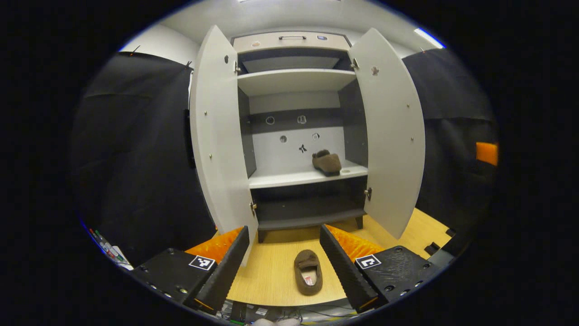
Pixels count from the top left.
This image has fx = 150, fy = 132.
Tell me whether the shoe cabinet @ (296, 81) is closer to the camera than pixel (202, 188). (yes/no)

No.

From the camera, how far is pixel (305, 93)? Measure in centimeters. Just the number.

71.6

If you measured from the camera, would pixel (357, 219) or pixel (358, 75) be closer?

pixel (358, 75)

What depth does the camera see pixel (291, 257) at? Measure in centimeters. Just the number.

45.4

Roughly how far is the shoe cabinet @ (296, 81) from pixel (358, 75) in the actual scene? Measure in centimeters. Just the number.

27.5

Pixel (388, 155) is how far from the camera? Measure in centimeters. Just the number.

38.1

